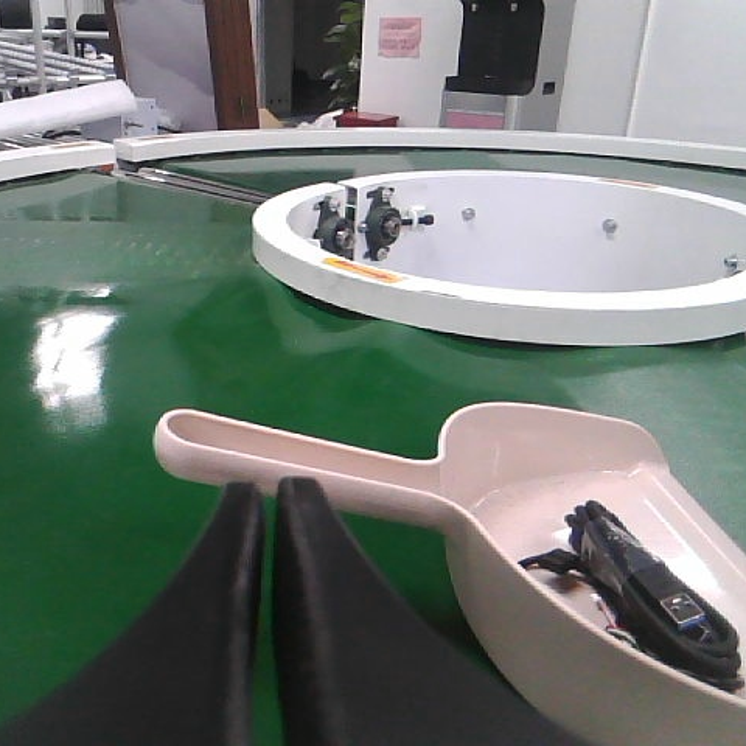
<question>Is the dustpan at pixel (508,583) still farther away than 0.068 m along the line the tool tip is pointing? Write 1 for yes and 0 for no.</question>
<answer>1</answer>
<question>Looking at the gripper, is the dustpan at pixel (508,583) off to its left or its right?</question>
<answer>right</answer>
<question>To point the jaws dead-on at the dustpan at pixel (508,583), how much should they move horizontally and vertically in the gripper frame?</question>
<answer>right by 0.088 m, down by 0.111 m</answer>
